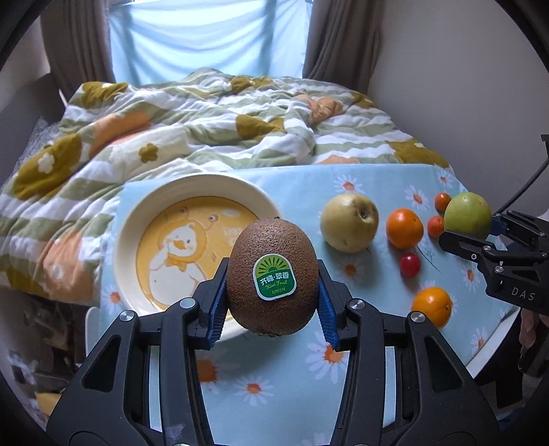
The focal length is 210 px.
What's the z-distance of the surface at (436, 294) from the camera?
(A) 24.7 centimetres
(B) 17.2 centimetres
B
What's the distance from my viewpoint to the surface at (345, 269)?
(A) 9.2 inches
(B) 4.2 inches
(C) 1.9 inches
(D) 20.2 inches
A
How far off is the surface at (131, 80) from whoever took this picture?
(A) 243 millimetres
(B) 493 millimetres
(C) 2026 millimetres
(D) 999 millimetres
D
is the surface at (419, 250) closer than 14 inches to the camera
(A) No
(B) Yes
B
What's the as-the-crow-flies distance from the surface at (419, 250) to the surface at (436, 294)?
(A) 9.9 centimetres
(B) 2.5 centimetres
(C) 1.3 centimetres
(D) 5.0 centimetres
A
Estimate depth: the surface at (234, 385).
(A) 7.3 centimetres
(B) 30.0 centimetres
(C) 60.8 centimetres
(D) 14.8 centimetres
D
